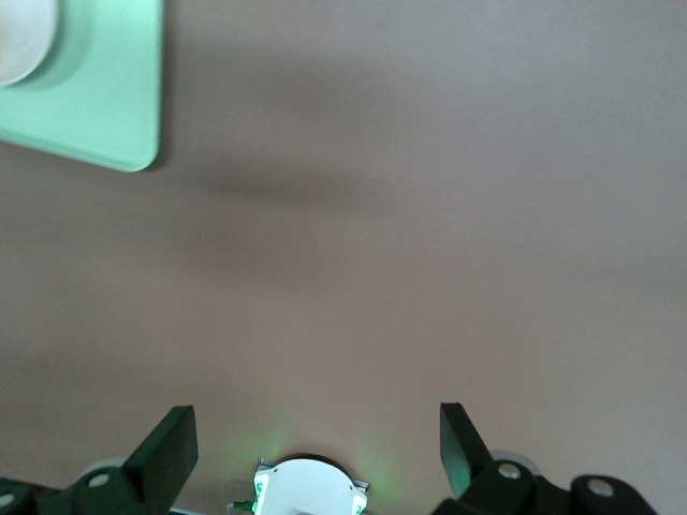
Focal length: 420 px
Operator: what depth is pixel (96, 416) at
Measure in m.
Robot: 0.652m
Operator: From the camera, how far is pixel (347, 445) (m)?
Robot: 0.623m
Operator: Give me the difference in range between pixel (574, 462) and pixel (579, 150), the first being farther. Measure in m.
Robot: 0.188m
